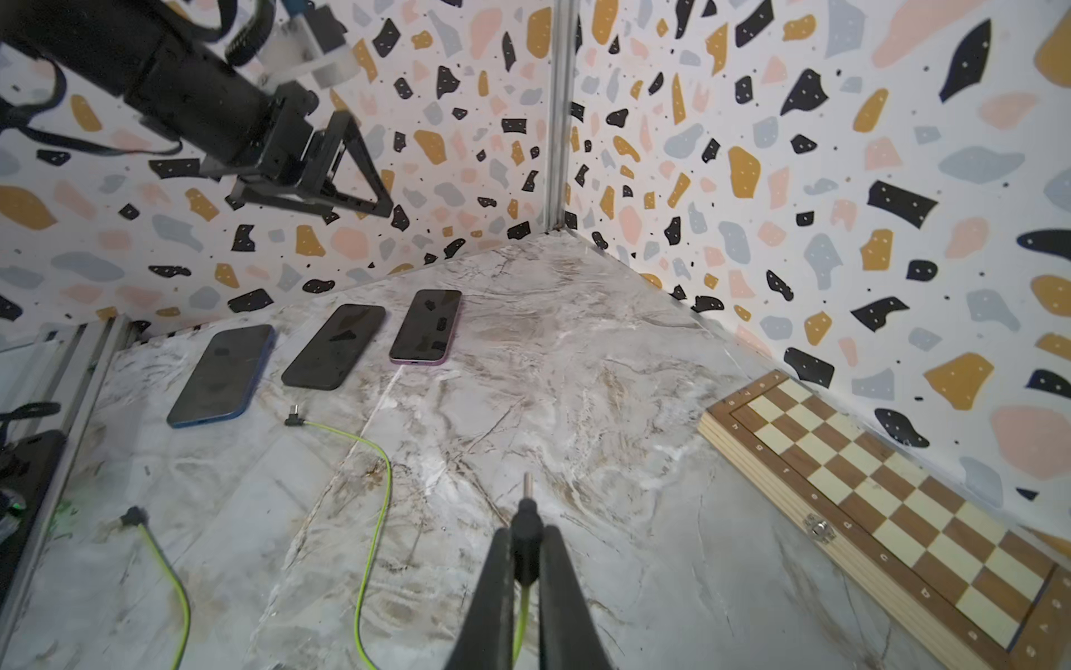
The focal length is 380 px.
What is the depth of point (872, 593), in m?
0.282
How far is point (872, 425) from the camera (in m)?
0.431
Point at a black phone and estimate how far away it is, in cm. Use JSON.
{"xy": [325, 361], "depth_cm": 45.8}
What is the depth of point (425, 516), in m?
0.324
